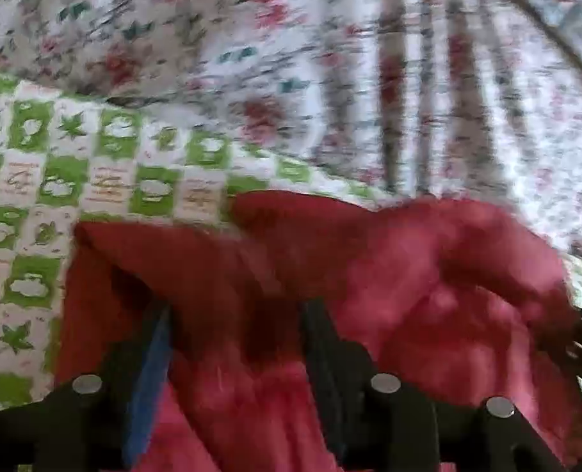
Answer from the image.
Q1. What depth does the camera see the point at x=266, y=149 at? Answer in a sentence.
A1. The camera sees the point at x=266, y=149 at a depth of 36 cm.

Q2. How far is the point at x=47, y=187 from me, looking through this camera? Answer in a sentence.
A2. The estimated depth of the point at x=47, y=187 from the camera is 29 cm.

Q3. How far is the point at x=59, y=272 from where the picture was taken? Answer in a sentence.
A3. The z-distance from the camera to the point at x=59, y=272 is 26 cm.

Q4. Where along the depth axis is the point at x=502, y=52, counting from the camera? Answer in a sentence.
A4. The point at x=502, y=52 appears at a camera distance of 37 cm.

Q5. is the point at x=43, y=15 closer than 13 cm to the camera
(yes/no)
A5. No

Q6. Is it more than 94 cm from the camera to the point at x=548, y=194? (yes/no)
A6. No

